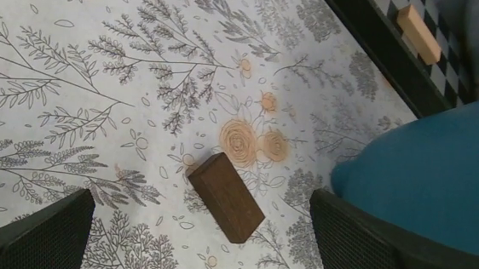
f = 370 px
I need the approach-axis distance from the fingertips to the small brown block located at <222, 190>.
Approximately 2.3 in.
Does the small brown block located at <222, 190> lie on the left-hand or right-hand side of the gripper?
The small brown block located at <222, 190>? right.
